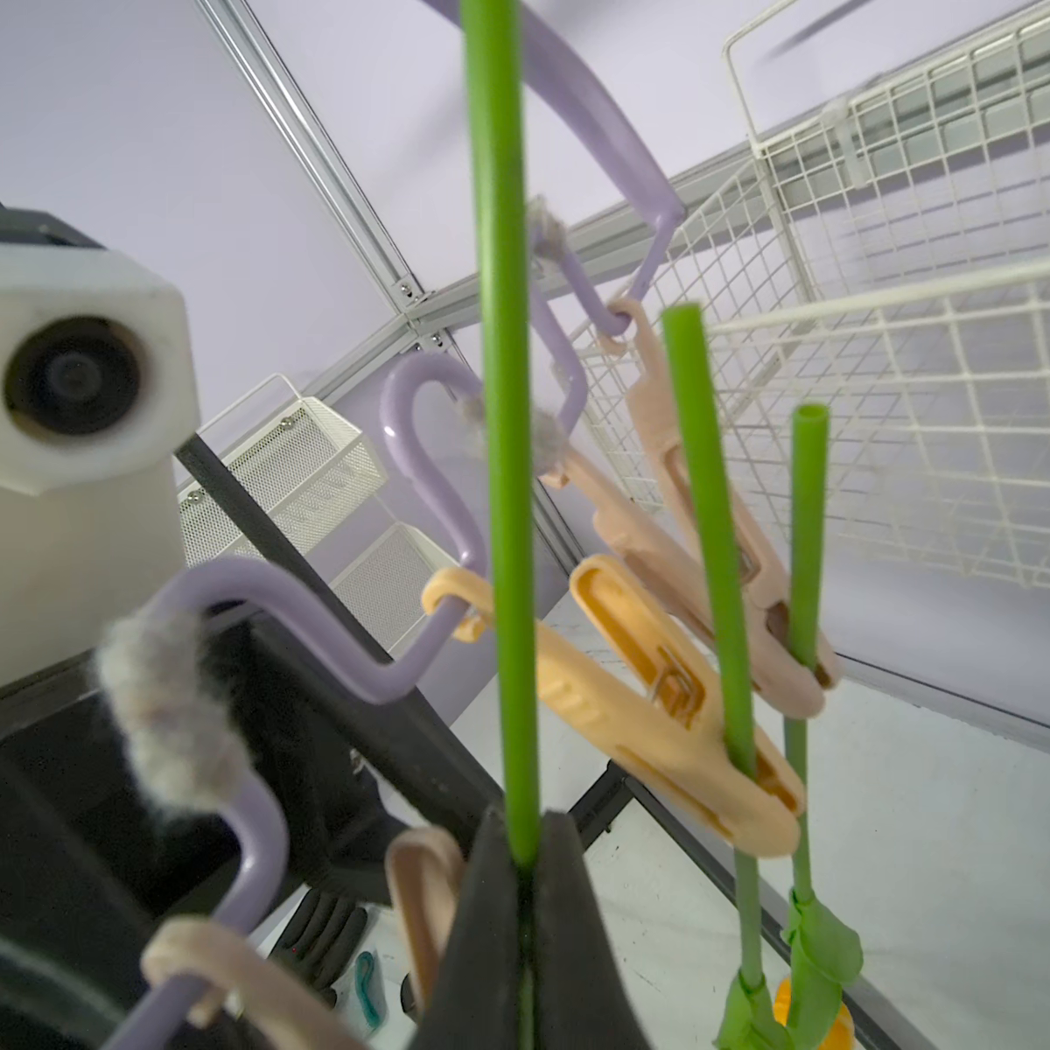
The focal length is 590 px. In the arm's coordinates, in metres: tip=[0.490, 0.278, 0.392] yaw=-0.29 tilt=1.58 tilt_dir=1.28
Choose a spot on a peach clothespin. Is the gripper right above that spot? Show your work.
Peach clothespin: at (661, 731)
Spot straight below the gripper: below the picture
Gap right in the picture ≈ 0.026 m
Gap up in the picture ≈ 0.010 m
Picture right, in the arm's axes = (cos(yaw), sin(yaw)) = (cos(-0.29), sin(-0.29)) = (0.958, -0.286)
Picture up, in the arm's axes = (-sin(yaw), cos(yaw)) = (0.286, 0.958)
Move = gap right × picture right + gap up × picture up = 0.026 × (0.958, -0.286) + 0.010 × (0.286, 0.958) = (0.028, 0.002) m
Goal = tip + move = (0.490, 0.278) + (0.028, 0.002) = (0.518, 0.280) m
Distance to move = √(0.028² + 0.002²) = 0.028 m
Lined up (within 0.02 m)? 0.028 ≥ 0.02, so no
